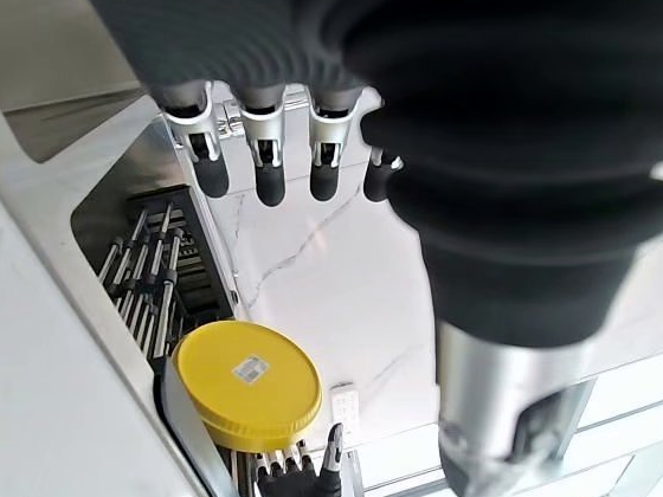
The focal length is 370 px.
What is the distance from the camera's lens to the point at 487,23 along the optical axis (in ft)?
0.154

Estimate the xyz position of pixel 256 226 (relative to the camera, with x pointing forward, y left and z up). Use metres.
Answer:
(0.706, 0.143, 0.041)

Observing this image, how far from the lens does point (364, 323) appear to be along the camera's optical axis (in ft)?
2.916

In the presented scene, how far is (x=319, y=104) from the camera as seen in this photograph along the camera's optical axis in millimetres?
134

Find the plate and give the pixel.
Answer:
(248, 386)

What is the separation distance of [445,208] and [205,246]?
0.496 m

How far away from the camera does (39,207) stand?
0.149 m

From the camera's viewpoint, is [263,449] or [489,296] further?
[263,449]

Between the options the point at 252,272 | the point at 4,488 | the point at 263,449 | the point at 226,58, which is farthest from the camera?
the point at 252,272

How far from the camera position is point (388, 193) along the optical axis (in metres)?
0.070

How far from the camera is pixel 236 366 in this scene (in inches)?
17.29

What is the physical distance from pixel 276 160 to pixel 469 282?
0.117 meters

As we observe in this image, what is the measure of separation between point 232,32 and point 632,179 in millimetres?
65

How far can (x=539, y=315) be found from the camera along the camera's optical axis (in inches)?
2.45

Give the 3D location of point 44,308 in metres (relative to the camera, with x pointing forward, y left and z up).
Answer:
(0.135, 0.106, -0.022)

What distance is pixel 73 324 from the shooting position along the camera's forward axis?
15.0 centimetres

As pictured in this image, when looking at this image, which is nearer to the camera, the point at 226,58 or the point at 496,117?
the point at 496,117

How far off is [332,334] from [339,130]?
77.3 centimetres
